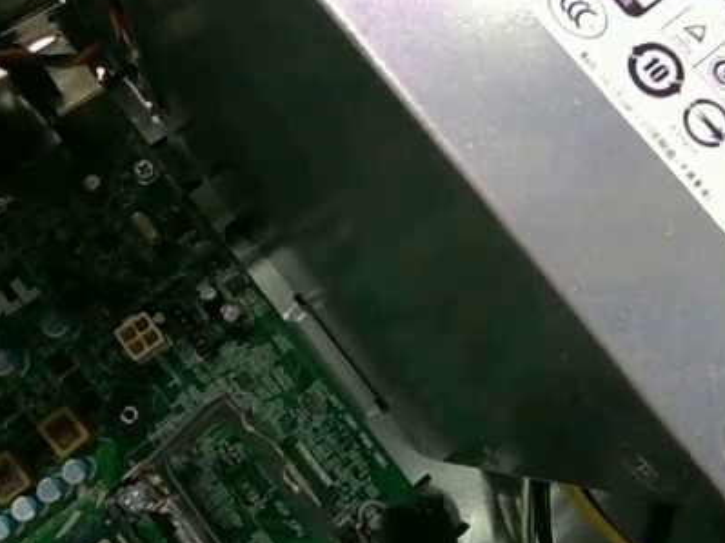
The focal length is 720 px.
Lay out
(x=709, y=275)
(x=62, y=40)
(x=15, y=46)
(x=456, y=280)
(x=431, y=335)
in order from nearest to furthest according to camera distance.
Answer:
1. (x=709, y=275)
2. (x=456, y=280)
3. (x=431, y=335)
4. (x=15, y=46)
5. (x=62, y=40)

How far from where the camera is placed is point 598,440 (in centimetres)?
9.0

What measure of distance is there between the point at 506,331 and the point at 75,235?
0.154 m

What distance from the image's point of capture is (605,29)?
3.15 inches

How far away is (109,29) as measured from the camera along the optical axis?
0.165m

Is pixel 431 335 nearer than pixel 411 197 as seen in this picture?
No

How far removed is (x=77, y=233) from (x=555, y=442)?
6.12 inches

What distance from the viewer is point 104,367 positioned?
201mm

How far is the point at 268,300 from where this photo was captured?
0.211 m

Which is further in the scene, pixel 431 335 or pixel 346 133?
pixel 431 335

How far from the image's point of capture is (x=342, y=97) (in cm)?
8.9

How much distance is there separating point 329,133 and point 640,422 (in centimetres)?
5.6

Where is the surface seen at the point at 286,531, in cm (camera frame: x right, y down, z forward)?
(-2.1, 7.1, 19.8)

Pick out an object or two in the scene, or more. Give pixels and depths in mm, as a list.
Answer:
- silver power supply (516, 84): 77 mm

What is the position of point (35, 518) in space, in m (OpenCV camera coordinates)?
(-0.086, 0.065, 0.189)

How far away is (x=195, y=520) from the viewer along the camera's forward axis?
0.195 m

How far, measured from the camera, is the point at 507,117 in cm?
7.6
